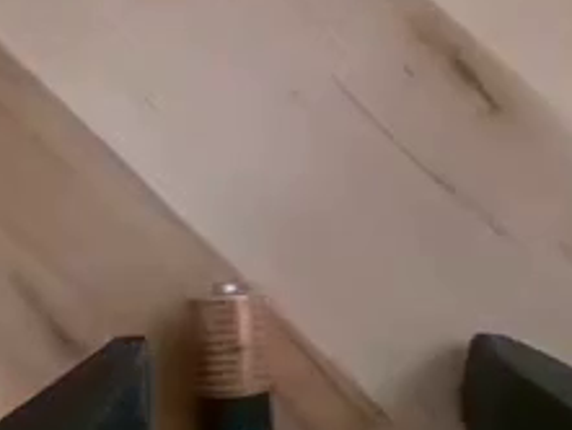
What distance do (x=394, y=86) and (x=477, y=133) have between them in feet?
0.040

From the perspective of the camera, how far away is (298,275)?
0.113 metres

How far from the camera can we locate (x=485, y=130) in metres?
0.110

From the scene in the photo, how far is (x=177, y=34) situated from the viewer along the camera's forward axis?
11.5cm

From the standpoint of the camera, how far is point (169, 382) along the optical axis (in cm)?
11.5

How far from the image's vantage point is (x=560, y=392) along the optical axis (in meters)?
0.086

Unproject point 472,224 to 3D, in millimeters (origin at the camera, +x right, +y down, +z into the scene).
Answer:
(24, 1, 111)

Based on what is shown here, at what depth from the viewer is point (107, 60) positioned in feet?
0.381

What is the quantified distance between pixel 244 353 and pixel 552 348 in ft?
0.130

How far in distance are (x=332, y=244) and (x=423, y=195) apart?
0.013 metres

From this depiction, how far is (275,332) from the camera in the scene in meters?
0.113

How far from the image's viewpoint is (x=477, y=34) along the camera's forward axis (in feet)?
0.363

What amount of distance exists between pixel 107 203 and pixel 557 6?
0.065m

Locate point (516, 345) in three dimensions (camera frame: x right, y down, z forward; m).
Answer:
(0.028, 0.016, 0.103)

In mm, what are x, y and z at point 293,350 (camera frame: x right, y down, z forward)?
(1, 18, 113)

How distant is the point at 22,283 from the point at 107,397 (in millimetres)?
39

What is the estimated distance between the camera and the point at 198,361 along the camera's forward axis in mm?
113

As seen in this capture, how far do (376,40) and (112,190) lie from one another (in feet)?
0.135
